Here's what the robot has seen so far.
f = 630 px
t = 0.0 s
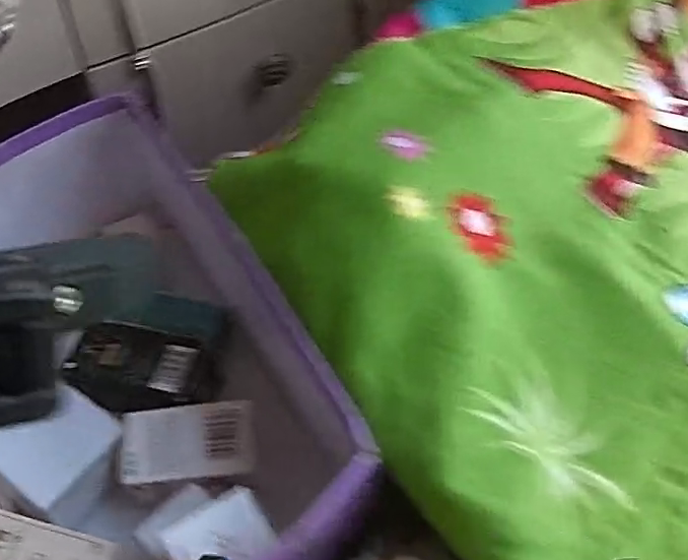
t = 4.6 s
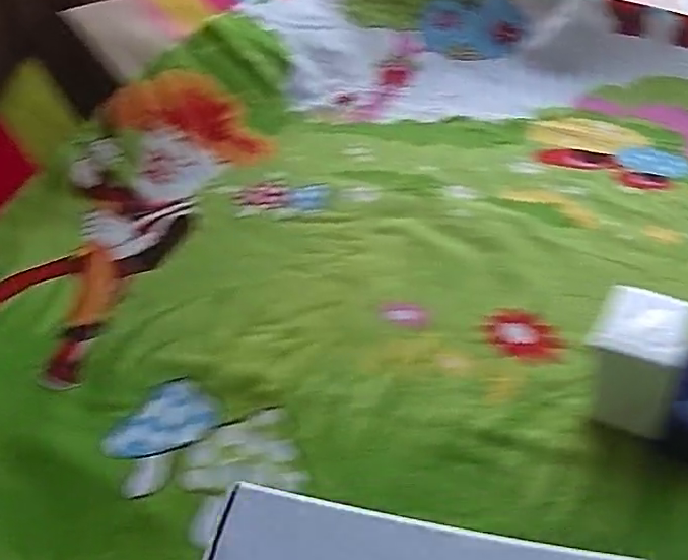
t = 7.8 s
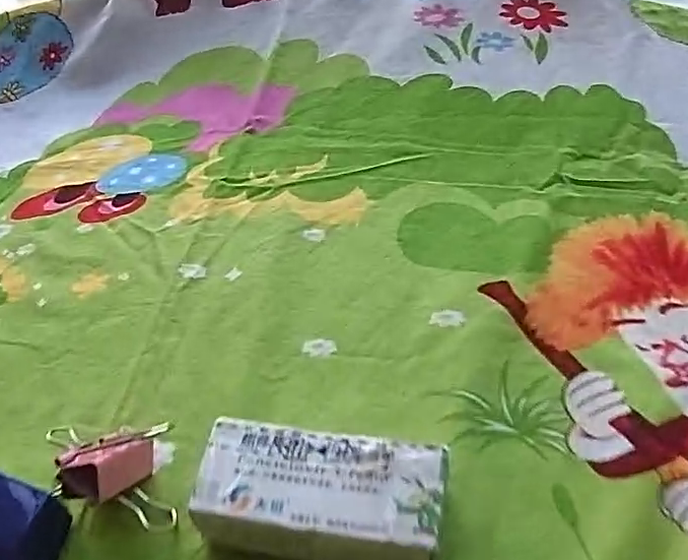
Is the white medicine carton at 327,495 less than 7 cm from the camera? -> Nope.
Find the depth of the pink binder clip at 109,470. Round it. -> 18 cm or so.
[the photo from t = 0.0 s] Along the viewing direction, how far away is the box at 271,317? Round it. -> Roughly 26 cm.
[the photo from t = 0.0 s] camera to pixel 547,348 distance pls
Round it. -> Around 23 cm.
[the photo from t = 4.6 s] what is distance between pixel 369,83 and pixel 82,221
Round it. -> About 26 cm apart.
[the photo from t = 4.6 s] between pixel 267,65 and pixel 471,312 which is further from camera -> Probably pixel 267,65.
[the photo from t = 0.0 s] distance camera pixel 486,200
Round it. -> It's 27 cm away.
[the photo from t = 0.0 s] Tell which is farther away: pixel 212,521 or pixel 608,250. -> It's pixel 608,250.
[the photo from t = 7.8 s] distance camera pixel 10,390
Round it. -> I'd say 24 cm.
